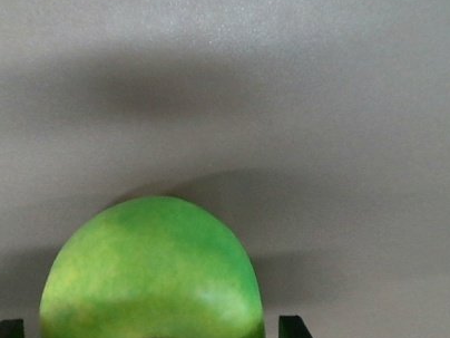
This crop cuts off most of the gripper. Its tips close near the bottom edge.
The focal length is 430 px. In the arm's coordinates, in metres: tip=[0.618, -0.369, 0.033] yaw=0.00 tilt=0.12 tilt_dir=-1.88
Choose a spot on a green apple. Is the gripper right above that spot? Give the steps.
Green apple: pixel (152, 321)
Going straight down, the gripper lands at: (152, 325)
Gap right in the picture ~ 0.003 m
Gap up in the picture ~ 0.022 m
Picture right, in the arm's axes = (cos(yaw), sin(yaw)) = (cos(0.00), sin(0.00)) = (1.000, 0.000)
Picture up, in the arm's axes = (-sin(yaw), cos(yaw)) = (0.000, 1.000)
Move = gap right * picture right + gap up * picture up = 0.003 * (1.000, 0.000) + 0.022 * (0.000, 1.000) = (0.003, 0.022) m
Target = tip + move = (0.618, -0.369) + (0.003, 0.022) = (0.621, -0.347) m
Length of the move = sqrt(0.003**2 + 0.022**2) = 0.022 m
Lined up (within 0.02 m)? 0.022 >= 0.02, so no
